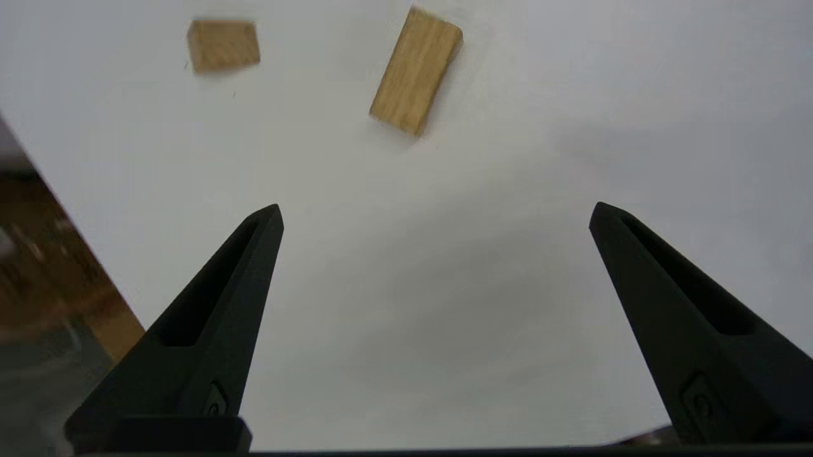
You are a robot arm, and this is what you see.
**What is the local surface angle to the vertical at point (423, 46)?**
approximately 89°

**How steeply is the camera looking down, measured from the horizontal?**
approximately 74°

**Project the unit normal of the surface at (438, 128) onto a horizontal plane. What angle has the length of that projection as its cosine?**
approximately 90°

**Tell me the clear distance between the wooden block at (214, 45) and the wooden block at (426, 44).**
approximately 3 inches

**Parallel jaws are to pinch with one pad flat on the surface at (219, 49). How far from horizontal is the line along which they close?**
approximately 46°

